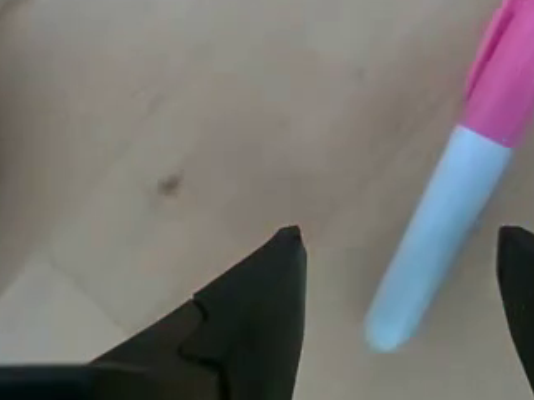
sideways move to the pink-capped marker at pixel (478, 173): 0.6 inches right
